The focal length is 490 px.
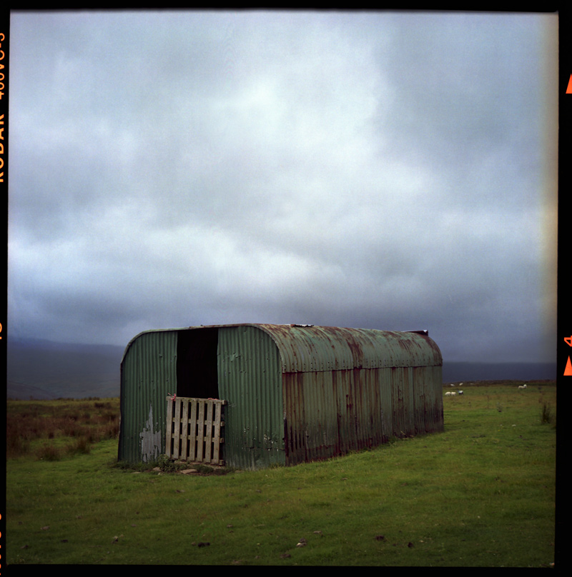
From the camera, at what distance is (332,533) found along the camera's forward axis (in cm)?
727

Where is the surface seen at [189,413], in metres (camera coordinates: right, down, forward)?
(-2.89, 3.75, 14.83)

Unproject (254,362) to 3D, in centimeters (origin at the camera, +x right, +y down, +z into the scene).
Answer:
(-87, 207, 1381)

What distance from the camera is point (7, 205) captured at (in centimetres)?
341

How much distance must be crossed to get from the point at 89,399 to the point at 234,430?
34179mm

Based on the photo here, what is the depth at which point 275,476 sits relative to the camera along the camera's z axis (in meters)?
11.8

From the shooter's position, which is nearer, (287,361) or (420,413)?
(287,361)

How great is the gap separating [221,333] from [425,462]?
6.62m

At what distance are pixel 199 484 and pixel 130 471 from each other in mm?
3430

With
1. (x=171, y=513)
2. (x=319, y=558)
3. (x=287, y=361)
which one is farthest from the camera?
(x=287, y=361)

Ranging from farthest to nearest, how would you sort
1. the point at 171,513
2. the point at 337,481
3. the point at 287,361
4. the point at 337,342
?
the point at 337,342 → the point at 287,361 → the point at 337,481 → the point at 171,513

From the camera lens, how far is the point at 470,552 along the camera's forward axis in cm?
623

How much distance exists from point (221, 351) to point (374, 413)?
20.0 ft

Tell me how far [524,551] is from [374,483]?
15.2 feet

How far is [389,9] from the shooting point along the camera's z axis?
130 inches

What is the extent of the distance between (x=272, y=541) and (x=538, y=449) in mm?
10501

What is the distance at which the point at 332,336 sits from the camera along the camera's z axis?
1638cm

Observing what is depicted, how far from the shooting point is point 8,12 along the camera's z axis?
3328 mm

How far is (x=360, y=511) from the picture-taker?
8398 mm

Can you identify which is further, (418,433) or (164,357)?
(418,433)

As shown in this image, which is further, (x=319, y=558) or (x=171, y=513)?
(x=171, y=513)

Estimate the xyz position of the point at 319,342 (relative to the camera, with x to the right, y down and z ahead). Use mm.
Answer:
(1033, 1677, 15312)

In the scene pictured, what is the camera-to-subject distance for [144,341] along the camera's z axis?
628 inches
